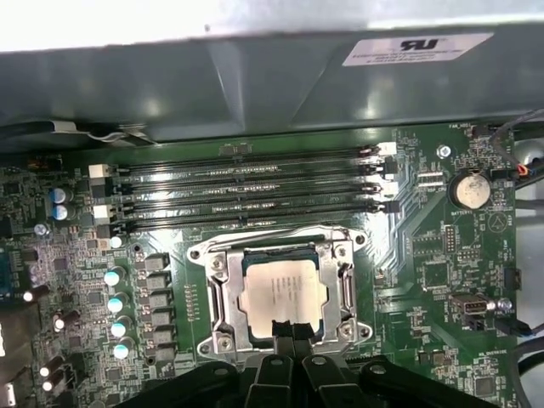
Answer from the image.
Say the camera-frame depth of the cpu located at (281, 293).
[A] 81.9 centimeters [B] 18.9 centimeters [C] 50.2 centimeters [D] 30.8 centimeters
[B] 18.9 centimeters
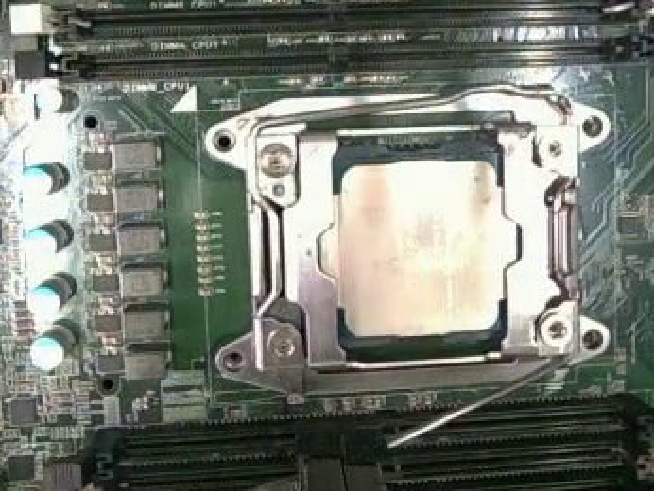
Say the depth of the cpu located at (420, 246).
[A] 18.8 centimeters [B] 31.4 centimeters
[A] 18.8 centimeters
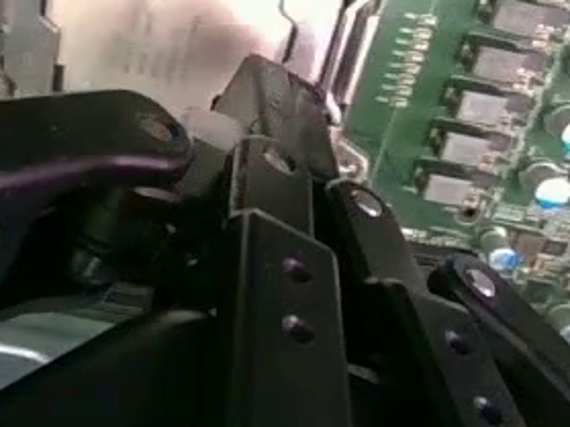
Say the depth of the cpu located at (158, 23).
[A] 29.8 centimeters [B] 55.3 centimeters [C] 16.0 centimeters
[C] 16.0 centimeters
